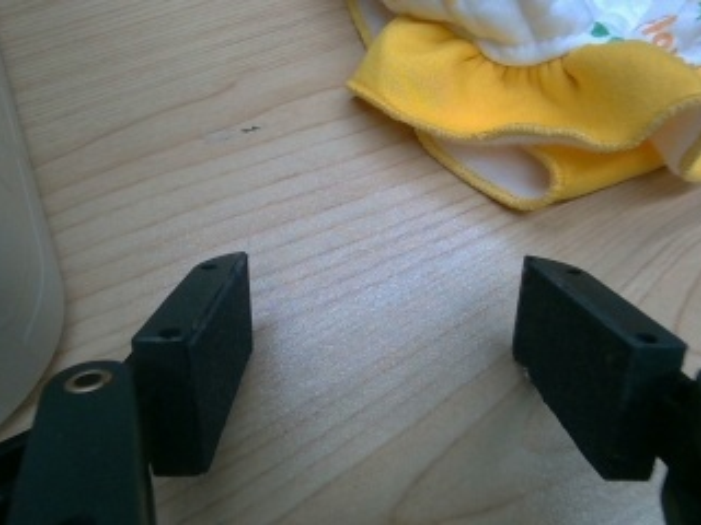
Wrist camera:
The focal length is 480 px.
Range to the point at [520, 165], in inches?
Maybe 4.9 inches.
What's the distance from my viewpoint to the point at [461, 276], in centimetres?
11.6 centimetres from the camera.
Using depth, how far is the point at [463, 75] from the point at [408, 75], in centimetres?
Roughly 1.6 centimetres in a straight line.
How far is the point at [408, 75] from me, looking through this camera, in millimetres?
That's 129 millimetres.
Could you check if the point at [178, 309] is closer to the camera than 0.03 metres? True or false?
False.
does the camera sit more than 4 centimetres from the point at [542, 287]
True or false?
True.
